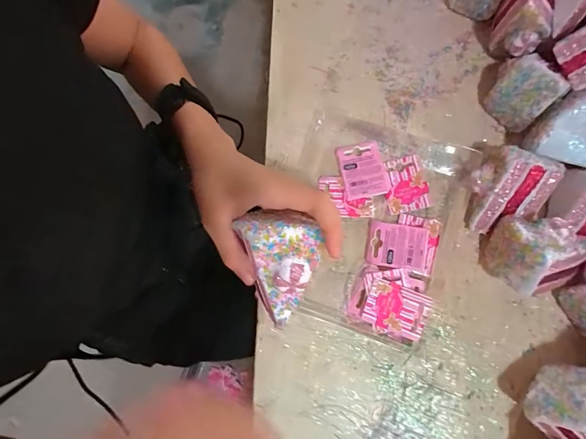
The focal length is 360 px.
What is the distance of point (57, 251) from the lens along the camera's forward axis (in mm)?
359

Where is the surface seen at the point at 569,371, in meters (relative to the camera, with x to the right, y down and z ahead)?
(0.244, 0.134, 0.314)

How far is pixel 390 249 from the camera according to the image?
0.37 metres

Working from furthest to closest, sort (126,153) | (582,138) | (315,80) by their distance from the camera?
(315,80) > (126,153) > (582,138)

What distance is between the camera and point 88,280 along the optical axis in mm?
365

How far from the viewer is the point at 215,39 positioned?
119.8cm

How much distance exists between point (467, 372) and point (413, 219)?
160 mm

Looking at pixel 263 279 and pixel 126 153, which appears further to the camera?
pixel 126 153

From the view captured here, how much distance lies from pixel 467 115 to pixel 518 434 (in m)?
0.32

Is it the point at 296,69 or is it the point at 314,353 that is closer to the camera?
the point at 314,353

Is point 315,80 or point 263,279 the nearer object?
point 263,279

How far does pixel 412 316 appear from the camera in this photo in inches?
13.59

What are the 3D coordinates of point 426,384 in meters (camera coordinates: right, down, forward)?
(0.132, 0.164, 0.354)

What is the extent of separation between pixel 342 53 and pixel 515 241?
0.28 m

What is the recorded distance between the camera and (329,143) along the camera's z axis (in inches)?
15.99

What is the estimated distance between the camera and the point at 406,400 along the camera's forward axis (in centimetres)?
35.4

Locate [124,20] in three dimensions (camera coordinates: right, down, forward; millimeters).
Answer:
(-173, -205, 366)

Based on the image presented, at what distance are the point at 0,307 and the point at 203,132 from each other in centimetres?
24.3

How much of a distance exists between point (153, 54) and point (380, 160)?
0.897 ft

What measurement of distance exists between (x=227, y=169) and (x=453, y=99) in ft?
0.91

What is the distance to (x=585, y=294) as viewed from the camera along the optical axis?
12.54 inches

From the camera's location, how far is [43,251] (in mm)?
353

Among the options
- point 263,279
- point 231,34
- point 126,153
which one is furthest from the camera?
point 231,34
